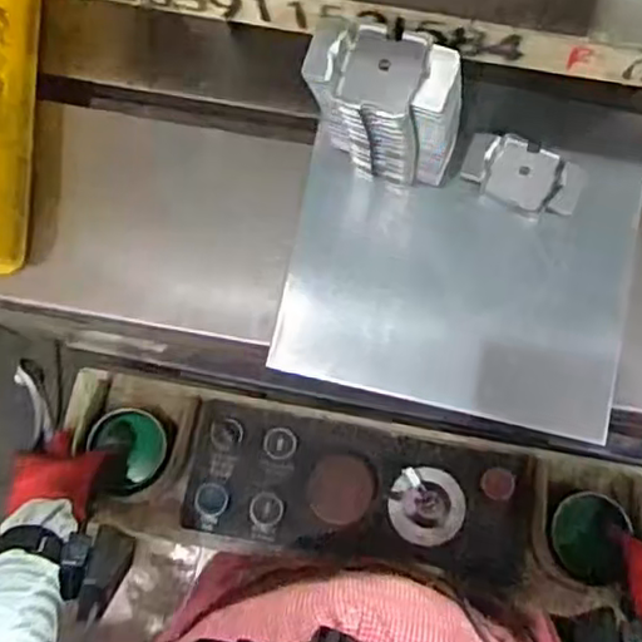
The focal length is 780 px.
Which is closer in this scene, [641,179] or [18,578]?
[18,578]

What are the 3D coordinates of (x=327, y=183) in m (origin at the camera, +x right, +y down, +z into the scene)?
(0.006, -0.109, 0.620)

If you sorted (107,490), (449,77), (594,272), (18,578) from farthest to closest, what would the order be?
(107,490), (594,272), (18,578), (449,77)

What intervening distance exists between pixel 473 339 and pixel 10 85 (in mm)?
416

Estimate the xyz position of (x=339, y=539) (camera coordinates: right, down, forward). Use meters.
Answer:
(0.016, 0.197, 0.698)

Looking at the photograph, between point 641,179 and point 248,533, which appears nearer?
point 641,179

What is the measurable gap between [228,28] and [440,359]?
0.320 meters

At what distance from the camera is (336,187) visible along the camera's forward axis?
62.0 centimetres

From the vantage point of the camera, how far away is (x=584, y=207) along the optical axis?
0.609 m

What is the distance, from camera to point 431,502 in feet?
2.297

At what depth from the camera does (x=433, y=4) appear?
52.5 centimetres

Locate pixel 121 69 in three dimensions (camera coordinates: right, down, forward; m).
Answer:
(-0.169, -0.213, 0.667)

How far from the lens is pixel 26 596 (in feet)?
1.676

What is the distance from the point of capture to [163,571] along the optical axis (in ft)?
4.670

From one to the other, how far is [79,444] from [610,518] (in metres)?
0.478

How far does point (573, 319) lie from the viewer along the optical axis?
23.57 inches

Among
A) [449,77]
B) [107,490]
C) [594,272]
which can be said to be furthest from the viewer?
[107,490]

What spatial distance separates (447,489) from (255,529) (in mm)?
177

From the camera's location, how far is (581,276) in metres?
0.602

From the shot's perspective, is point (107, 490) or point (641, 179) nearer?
point (641, 179)

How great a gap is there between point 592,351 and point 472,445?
16.7 centimetres

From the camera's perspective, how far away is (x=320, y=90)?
19.36 inches

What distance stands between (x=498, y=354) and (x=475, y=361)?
19mm
